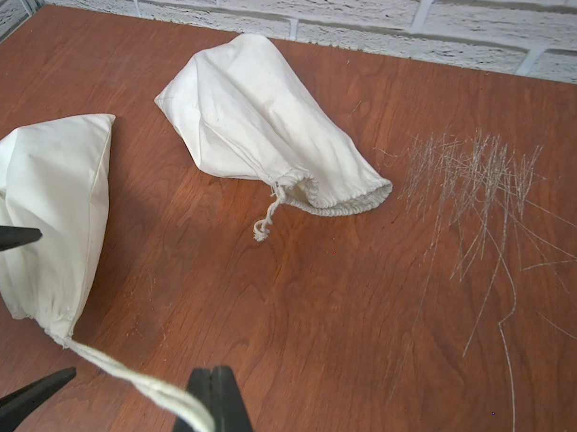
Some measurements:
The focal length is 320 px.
> Camera distance of the floppy cream cloth soil bag at <50, 182>, in cm?
28.2
> Camera distance of the point at <13, 334>, in cm?
27.4
> Camera distance of the point at <315, 66>, in cm?
49.3
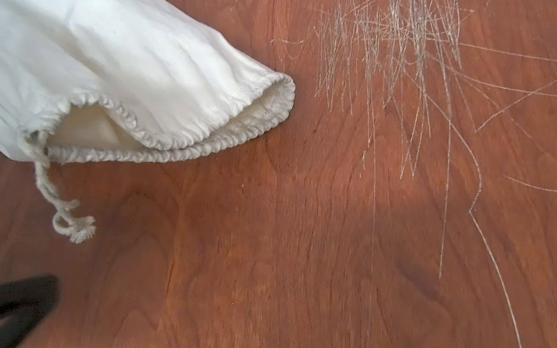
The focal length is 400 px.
> Camera distance of the bag at <81, 32>, in cm?
27.2
> Camera distance of the point at <528, 77>, in cm?
27.0
> Camera distance of the tabletop at <374, 317>, in cm?
21.5
